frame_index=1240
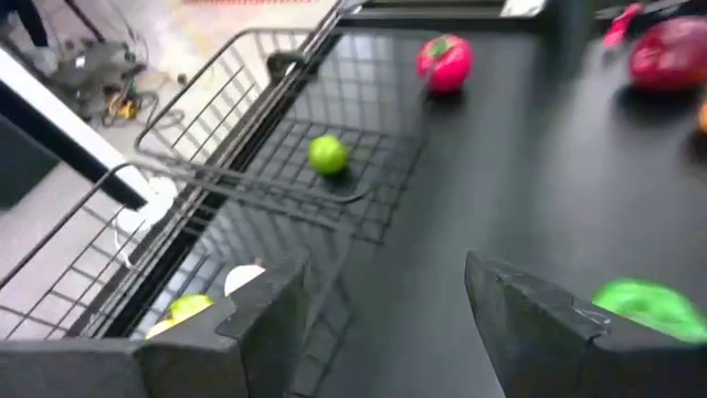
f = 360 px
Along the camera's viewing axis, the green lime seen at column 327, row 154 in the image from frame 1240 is 421 millimeters out.
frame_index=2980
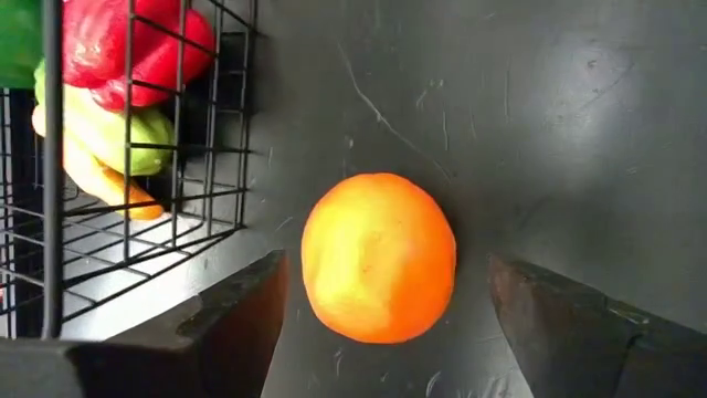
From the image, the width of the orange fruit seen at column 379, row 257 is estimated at 64 millimeters.
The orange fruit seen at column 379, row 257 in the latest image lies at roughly 126 millimeters from the camera.
